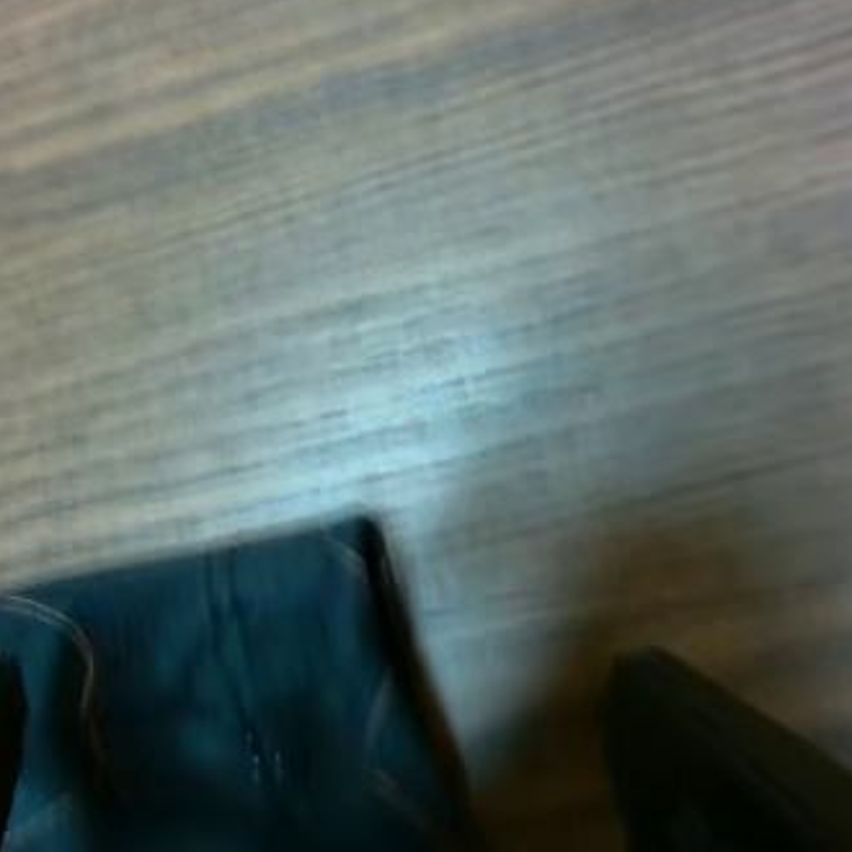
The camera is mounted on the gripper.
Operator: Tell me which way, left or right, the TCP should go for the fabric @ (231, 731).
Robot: Left.
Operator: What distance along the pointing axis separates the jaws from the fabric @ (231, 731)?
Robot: Approximately 7 mm.
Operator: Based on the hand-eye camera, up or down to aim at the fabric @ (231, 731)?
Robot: Down.
